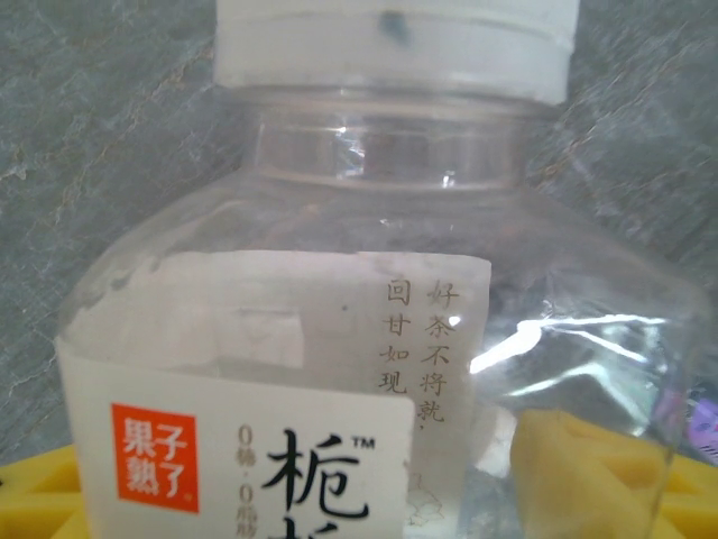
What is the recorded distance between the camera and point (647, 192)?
26.8cm

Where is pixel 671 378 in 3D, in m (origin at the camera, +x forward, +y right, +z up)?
(0.241, 0.175, -0.060)

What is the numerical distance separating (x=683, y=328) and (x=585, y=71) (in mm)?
167

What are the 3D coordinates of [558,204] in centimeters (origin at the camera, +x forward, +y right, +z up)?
(26.4, 12.3, 3.9)

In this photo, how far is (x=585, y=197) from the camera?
265mm

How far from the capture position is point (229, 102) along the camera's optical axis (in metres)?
0.257

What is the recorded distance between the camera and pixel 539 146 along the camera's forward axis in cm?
26.8

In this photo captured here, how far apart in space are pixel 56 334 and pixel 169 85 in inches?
6.00

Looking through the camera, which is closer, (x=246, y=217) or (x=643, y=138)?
(x=246, y=217)

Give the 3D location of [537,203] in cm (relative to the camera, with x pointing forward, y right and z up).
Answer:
(26.4, 11.1, 4.0)

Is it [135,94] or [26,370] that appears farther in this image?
[135,94]

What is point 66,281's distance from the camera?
0.777ft

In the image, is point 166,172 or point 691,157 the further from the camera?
point 691,157

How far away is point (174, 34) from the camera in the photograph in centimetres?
26.3

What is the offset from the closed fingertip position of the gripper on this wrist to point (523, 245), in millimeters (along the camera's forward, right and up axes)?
(162, 97, 49)

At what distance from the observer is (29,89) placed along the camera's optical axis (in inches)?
9.90

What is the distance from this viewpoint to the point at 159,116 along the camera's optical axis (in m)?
0.254

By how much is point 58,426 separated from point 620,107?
37.3 cm

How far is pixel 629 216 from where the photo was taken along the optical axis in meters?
0.265

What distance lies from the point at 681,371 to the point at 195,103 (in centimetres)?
31.5

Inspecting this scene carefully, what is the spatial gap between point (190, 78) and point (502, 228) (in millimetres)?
204

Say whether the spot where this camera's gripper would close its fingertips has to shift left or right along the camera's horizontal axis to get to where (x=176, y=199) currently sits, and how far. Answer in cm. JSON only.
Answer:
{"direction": "left", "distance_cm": 10.1}

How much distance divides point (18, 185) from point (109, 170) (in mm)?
49

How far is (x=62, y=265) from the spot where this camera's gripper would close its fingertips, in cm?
21.8
